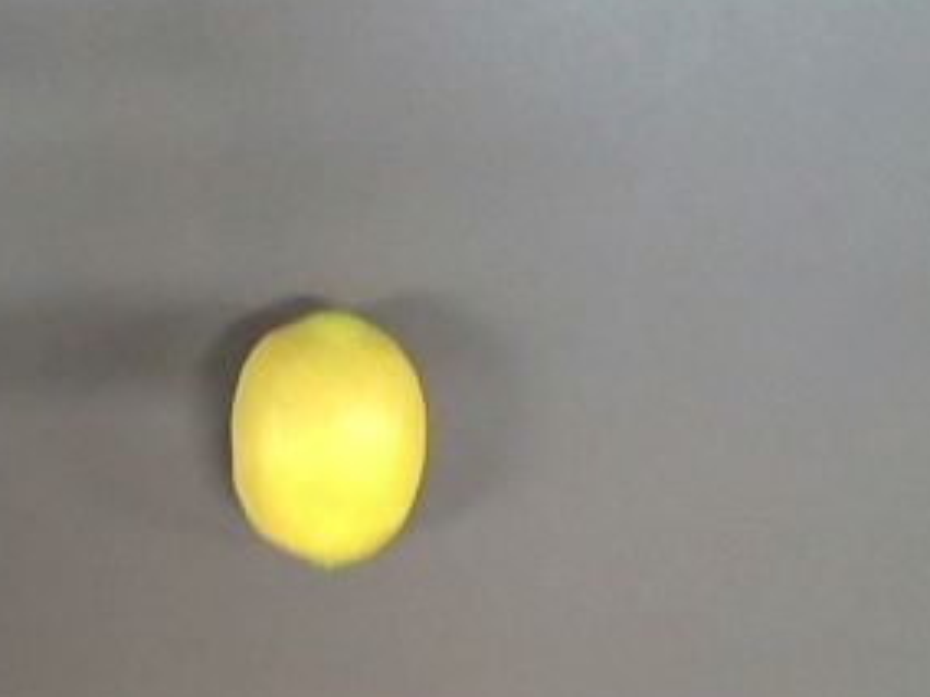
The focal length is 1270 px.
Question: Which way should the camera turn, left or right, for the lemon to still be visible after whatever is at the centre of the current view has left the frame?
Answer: Left.

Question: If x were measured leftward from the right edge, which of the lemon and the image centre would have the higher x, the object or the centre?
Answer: The object.

